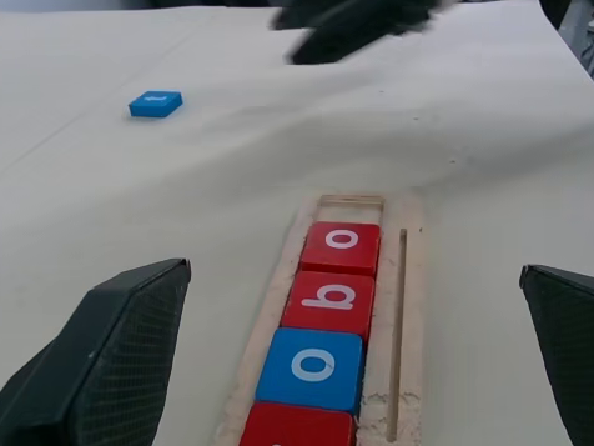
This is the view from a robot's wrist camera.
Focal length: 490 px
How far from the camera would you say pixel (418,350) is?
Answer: 0.161 m
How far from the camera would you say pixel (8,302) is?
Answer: 0.215 m
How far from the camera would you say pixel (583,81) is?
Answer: 0.376 m
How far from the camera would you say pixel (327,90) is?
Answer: 0.397 m
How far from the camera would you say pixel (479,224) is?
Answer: 0.231 m
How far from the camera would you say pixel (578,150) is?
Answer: 0.287 m
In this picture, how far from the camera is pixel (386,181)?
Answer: 0.272 m
